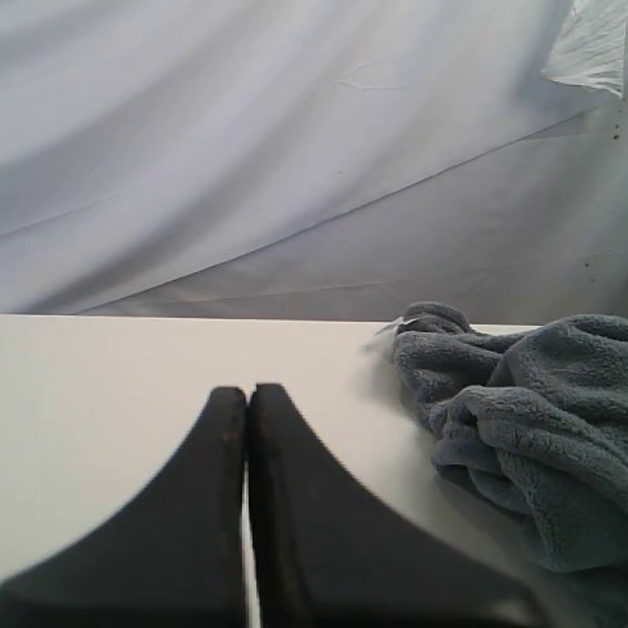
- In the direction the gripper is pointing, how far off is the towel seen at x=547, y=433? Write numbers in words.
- ten centimetres
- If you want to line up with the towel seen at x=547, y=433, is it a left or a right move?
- right
